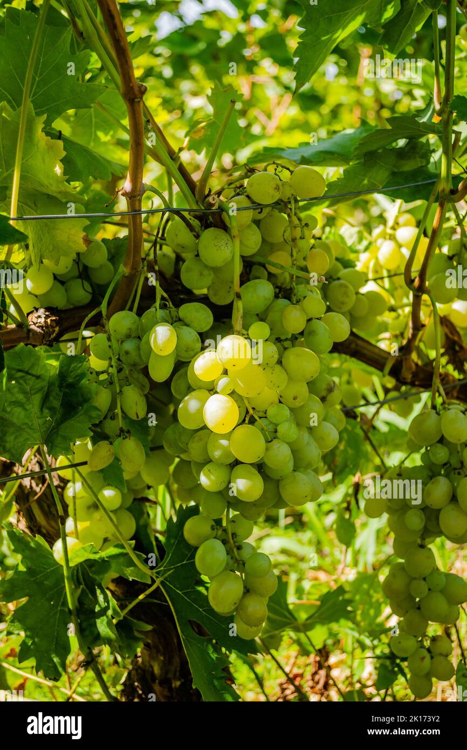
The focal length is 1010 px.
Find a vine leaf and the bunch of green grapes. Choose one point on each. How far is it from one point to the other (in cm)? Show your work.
Vine leaf: pixel (198, 615), depth ~ 86.1 cm
Bunch of green grapes: pixel (64, 280), depth ~ 86.4 cm
Offset in the image plane ~ 30.7 cm
Depth offset = 86.4 - 86.1 = 0.3 cm
Distance = sqrt(offset in the image plane**2 + depth offset**2) = sqrt(30.7**2 + 0.3**2) = 30.7 cm
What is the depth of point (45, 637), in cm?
85.1
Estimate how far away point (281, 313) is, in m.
0.80
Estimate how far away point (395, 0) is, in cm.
86.3
